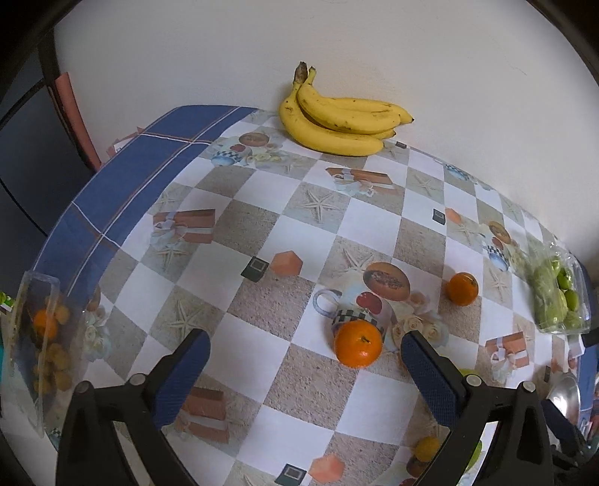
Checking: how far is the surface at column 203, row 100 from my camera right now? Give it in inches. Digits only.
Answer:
16.2
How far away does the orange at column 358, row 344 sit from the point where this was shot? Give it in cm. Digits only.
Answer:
16.3
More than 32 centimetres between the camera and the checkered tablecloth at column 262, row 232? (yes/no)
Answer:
No.
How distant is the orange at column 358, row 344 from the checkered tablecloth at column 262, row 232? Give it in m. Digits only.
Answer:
0.151
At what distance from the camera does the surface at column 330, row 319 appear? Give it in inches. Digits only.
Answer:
8.0
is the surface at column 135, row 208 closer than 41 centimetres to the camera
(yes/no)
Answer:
Yes.
